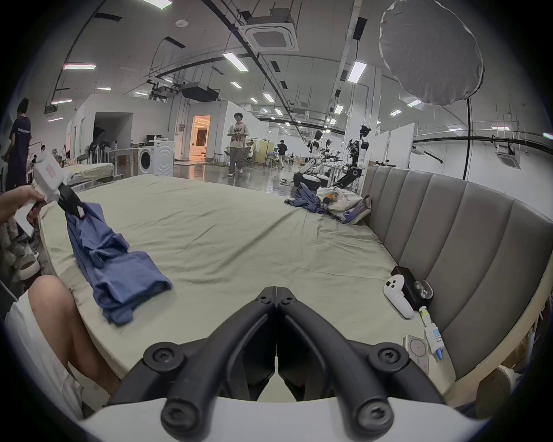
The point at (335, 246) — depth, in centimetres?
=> About 55.5 centimetres
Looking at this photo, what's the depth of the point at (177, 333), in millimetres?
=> About 190 millimetres
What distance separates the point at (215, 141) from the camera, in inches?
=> About 251.4 inches
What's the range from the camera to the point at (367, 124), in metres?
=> About 4.670 metres
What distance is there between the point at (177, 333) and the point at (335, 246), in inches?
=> About 20.8 inches
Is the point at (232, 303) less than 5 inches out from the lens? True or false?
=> False
